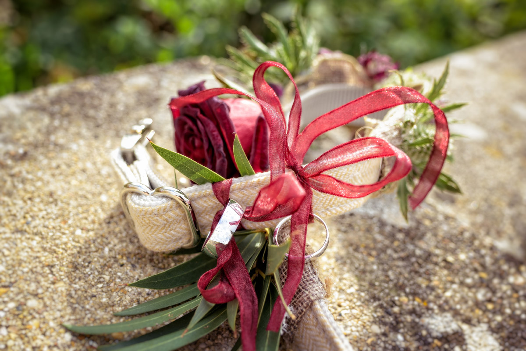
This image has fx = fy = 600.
longest extent of the silver wedding ring at pixel column 223, row 229: 2.2 centimetres
longest side of the small leaf sprig at pixel column 422, row 132: 6.5 centimetres
